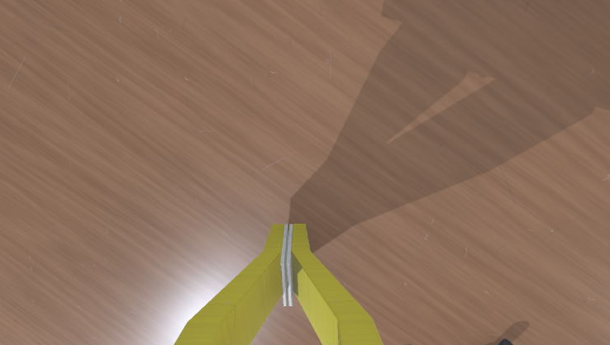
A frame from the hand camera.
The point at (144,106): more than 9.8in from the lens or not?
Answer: nope
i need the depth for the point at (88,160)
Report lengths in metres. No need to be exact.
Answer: Looks like 0.17m.
